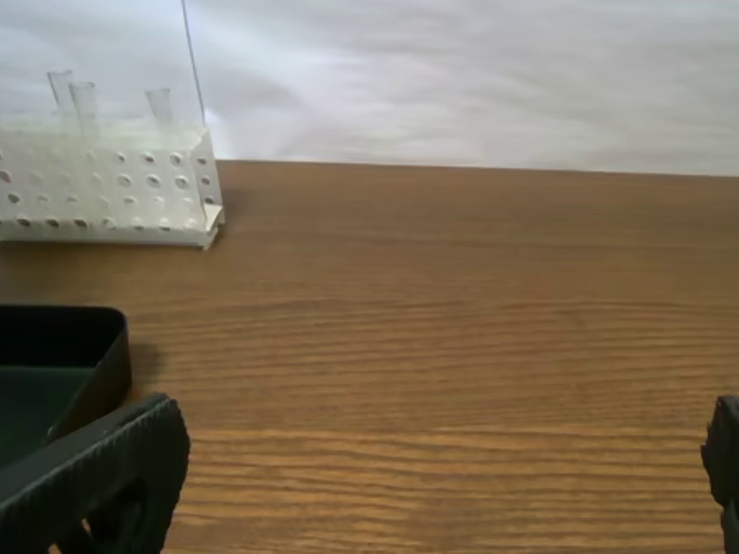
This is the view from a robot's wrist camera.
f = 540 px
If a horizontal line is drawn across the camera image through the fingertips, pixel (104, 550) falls below it.
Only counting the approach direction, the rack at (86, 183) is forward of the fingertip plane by 29 centimetres.
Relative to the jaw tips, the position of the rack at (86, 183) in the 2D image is higher.
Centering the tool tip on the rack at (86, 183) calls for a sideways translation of 30 centimetres left.
